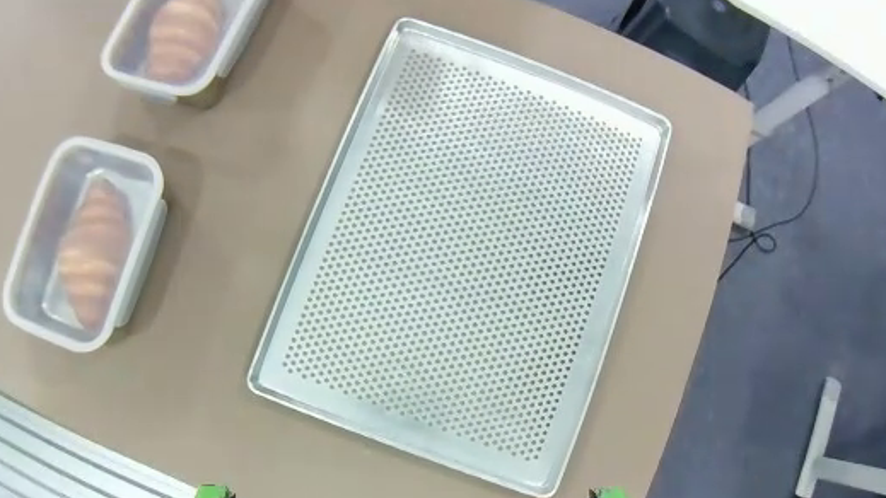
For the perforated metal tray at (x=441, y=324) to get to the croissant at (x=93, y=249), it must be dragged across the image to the left.
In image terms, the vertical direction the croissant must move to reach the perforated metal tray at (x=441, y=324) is down.
